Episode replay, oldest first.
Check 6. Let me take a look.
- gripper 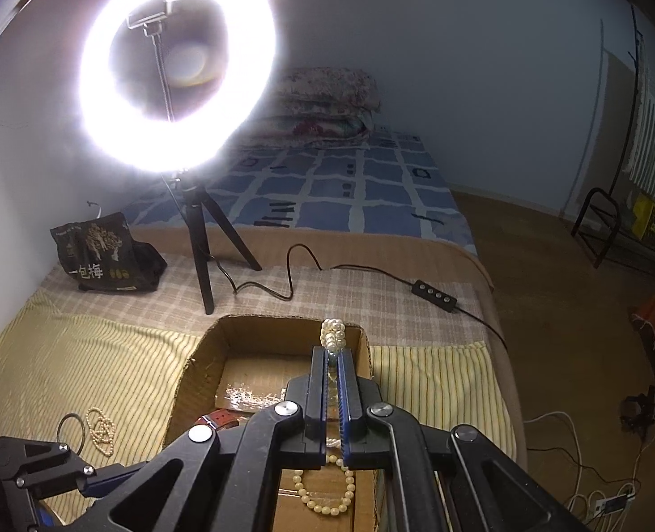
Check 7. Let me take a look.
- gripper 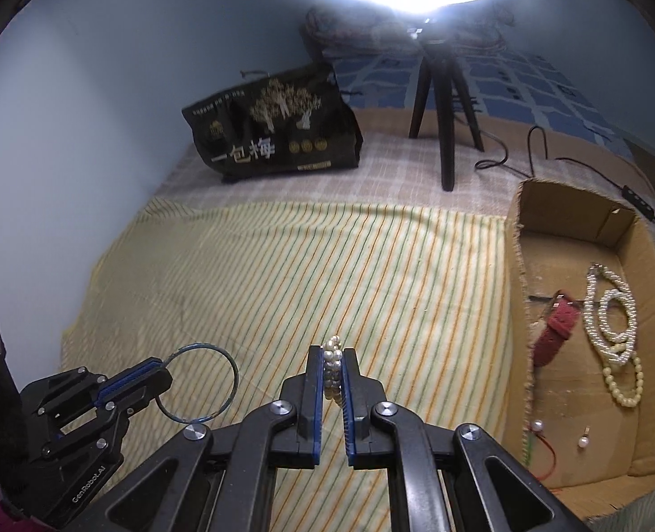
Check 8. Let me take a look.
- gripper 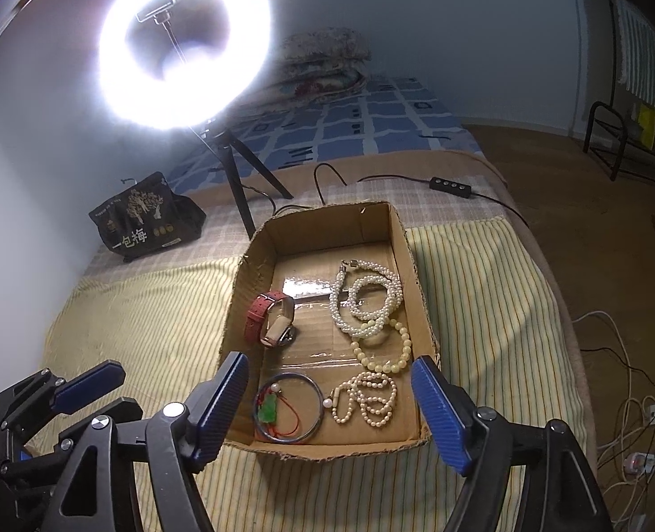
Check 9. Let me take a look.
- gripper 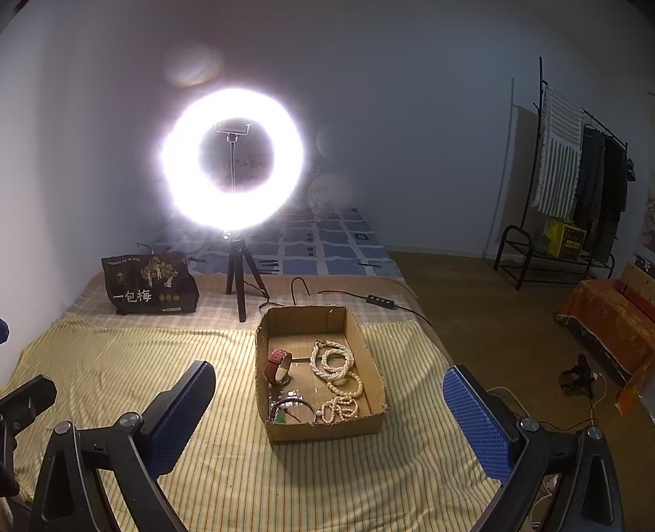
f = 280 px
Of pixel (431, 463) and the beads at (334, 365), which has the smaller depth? Pixel (431, 463)
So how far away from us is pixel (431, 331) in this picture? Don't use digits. Six hundred eight millimetres
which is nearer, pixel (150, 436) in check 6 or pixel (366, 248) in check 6 Pixel (150, 436) in check 6
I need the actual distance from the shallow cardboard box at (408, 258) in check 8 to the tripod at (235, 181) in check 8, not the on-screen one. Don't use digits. Two hundred ninety-four millimetres
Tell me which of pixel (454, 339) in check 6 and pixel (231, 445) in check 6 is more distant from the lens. Pixel (454, 339) in check 6
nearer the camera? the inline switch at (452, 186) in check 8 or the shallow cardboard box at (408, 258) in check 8 The shallow cardboard box
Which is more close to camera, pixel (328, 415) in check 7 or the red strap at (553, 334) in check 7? The red strap at (553, 334) in check 7
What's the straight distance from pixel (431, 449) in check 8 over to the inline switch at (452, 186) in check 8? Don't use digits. Three hundred sixty-eight millimetres
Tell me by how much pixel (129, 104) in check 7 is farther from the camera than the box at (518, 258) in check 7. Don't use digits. Two hundred twenty millimetres
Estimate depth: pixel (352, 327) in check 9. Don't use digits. Five hundred six millimetres
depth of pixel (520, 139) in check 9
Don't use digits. One thousand six hundred forty-two millimetres
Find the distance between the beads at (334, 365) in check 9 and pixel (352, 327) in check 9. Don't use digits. Eighty-one millimetres
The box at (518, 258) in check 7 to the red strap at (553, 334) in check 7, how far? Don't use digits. Fifty-seven millimetres
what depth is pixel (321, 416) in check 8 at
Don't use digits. Two hundred twenty millimetres
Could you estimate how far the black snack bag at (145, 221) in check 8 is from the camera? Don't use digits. Four hundred forty-one millimetres
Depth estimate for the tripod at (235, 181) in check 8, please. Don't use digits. Four hundred two millimetres
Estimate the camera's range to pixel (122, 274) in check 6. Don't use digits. Three hundred seventy millimetres
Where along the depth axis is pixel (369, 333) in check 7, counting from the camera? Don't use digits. Two hundred nineteen millimetres
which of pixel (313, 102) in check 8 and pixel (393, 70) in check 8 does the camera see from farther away Pixel (393, 70) in check 8
